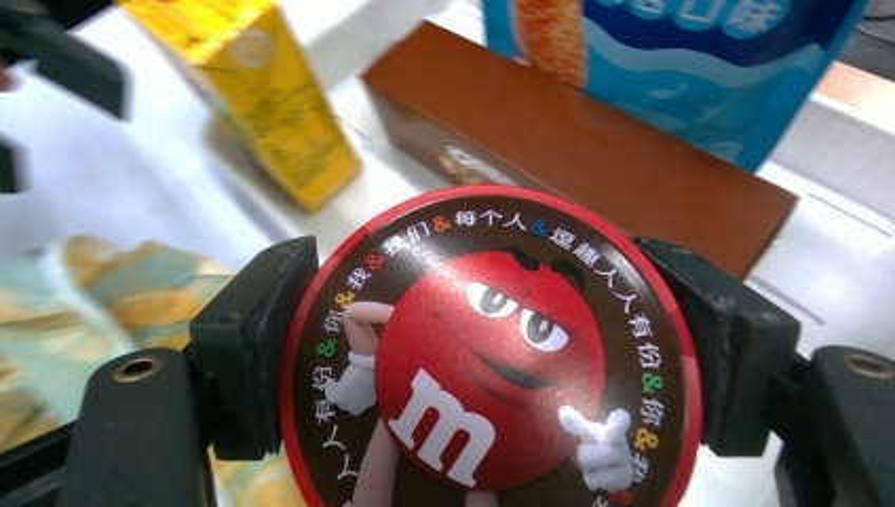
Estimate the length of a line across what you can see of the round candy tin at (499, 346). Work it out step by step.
Real size ~ 6.3 cm
Opposite edges: (288, 346), (691, 346)
Size in pixels = 691 - 288 = 403 px
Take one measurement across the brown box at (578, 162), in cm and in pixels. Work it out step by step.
Real size ~ 18.1 cm
Opposite edges: (370, 70), (764, 244)
Size in pixels = sqrt((764 - 370)**2 + (244 - 70)**2) = 431 px
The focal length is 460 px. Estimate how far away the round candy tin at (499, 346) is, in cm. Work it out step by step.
Distance from the camera = focal length * real size / size in pixels = 460 * 6.3 / 403 = 7.2 cm
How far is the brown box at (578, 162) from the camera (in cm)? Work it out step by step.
Distance from the camera = focal length * real size / size in pixels = 460 * 18.1 / 431 = 19.3 cm
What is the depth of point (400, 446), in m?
0.068
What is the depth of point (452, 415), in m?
0.068
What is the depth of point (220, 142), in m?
0.257
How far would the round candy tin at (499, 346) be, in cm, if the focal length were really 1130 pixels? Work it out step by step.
Distance from the camera = focal length * real size / size in pixels = 1130 * 6.3 / 403 = 17.7 cm
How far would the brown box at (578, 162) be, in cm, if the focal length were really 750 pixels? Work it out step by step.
Distance from the camera = focal length * real size / size in pixels = 750 * 18.1 / 431 = 31.5 cm
